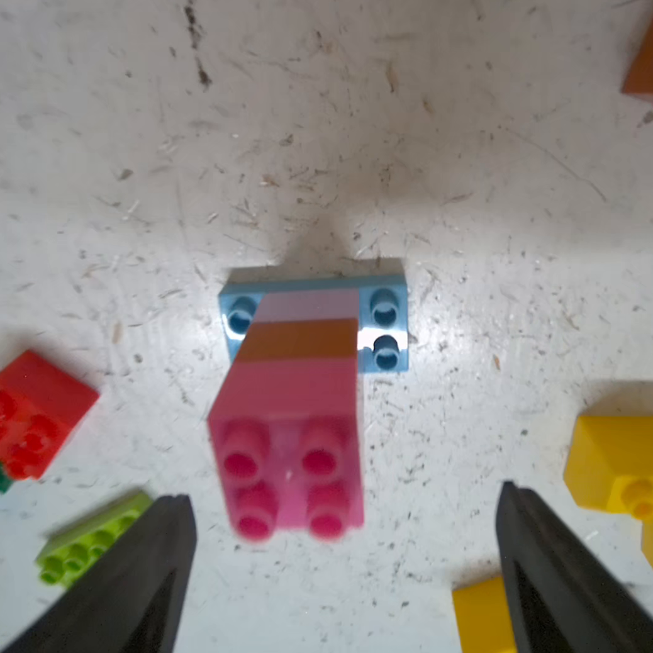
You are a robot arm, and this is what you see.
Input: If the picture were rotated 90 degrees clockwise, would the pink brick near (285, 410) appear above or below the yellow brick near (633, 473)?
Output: above
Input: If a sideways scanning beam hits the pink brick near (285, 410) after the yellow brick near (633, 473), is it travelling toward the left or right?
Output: left
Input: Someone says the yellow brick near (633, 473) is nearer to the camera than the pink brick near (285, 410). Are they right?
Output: no
